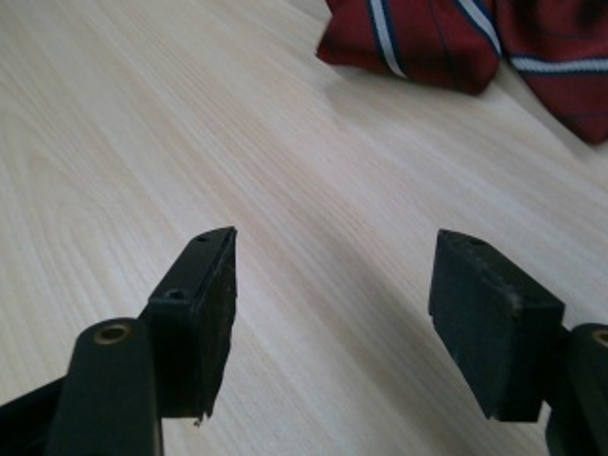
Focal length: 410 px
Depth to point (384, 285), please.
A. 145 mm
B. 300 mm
A.

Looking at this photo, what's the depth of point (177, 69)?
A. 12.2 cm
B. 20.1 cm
B.

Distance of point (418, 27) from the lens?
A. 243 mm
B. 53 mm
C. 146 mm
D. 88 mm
C.

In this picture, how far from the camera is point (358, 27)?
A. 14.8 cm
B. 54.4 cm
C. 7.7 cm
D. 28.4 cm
A.

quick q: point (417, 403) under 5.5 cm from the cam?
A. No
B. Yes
A.

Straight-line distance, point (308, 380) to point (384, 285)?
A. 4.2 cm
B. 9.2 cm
A.

